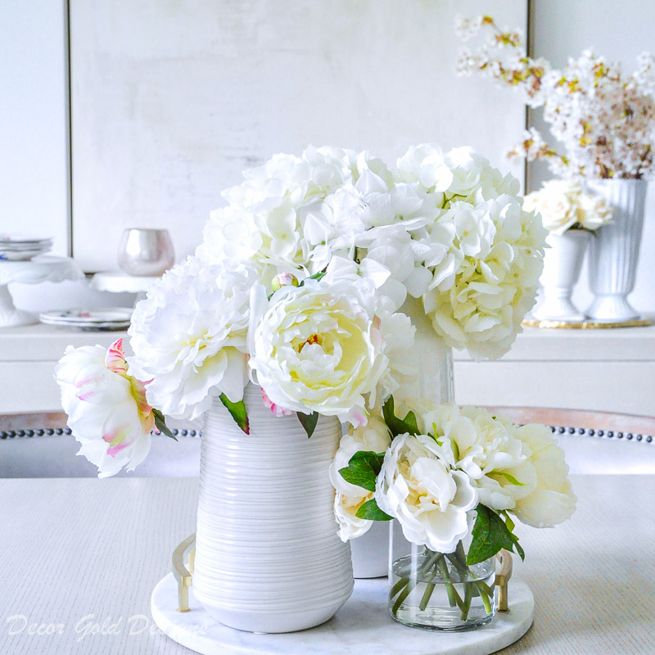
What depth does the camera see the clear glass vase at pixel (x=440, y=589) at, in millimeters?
Approximately 1346 millimeters
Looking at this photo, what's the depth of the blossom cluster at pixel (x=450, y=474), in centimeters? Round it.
Approximately 126 centimeters
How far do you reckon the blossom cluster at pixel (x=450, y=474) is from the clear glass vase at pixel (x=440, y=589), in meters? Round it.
Approximately 0.16 meters
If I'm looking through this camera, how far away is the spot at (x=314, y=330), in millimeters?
Approximately 1204 millimeters
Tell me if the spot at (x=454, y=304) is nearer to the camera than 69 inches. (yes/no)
Yes
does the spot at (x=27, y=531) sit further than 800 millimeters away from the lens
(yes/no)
Yes
